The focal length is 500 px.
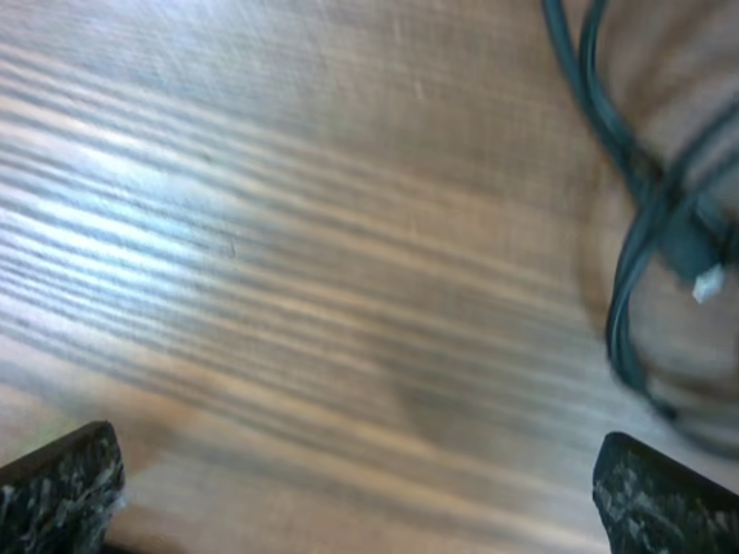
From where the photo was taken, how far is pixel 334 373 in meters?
0.179

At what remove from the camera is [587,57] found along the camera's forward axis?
121 mm

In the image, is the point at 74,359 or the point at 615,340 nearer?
the point at 615,340

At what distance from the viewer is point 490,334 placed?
161mm

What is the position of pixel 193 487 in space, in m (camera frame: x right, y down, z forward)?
(-0.079, 0.095, 0.222)

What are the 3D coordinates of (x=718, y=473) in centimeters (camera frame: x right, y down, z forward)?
(12.1, 6.8, 17.3)

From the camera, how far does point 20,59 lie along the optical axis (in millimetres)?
142

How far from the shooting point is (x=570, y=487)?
0.613 feet

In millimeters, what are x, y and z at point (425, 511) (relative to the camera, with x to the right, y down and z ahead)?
(23, 97, 206)

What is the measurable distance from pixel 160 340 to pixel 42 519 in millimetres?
115

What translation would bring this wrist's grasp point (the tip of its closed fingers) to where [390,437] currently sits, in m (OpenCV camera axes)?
(0.010, 0.027, 0.094)

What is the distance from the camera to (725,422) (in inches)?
6.41

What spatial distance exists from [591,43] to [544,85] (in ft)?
0.045

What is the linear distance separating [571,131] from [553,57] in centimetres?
1.9

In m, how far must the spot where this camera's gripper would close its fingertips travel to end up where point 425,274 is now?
0.072

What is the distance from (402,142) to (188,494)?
18.7 centimetres

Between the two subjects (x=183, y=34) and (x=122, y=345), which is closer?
(x=183, y=34)

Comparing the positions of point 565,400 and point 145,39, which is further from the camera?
point 565,400

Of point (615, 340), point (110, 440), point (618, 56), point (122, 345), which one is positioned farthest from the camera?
point (122, 345)

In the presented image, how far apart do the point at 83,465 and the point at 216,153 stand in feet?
0.306

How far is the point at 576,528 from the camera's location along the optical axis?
196 millimetres

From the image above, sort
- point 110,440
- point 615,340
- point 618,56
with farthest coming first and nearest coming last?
point 615,340
point 618,56
point 110,440

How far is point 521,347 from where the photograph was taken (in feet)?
0.530

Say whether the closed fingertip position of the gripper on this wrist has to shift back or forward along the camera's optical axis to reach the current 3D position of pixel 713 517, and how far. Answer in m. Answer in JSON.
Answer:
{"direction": "back", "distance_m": 0.029}

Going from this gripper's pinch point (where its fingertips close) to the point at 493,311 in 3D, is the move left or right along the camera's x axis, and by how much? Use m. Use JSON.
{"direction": "right", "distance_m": 0.041}

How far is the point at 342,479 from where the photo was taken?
0.671 ft

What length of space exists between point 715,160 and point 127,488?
0.861 feet
